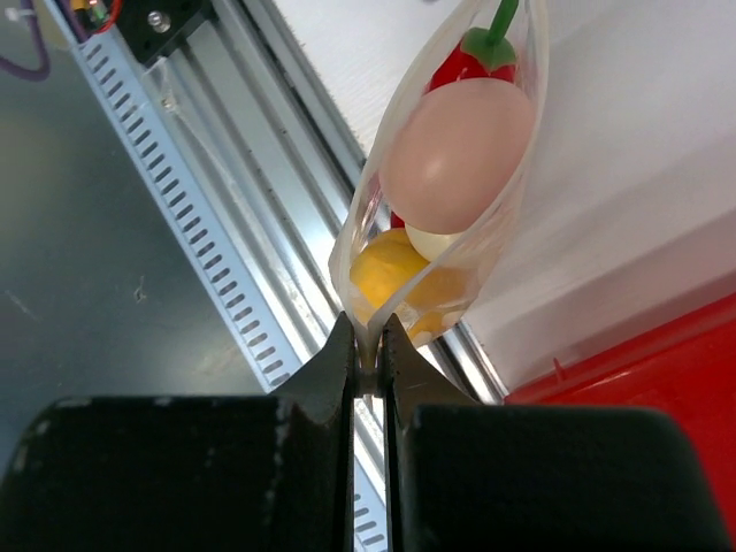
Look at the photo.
Input: depth check: the pinkish egg at x=453, y=155 beyond the spot at x=674, y=365? Reply YES or NO.
Output: NO
Input: Of the two, the yellow ball at x=389, y=274 and the red pepper at x=469, y=60, which one is farther back?
Output: The yellow ball
Input: Range to the spot at x=67, y=85?
Output: ~35.6 cm
Input: From this vantage point, how far off is the spot at x=45, y=193?
Output: ~37.6 cm
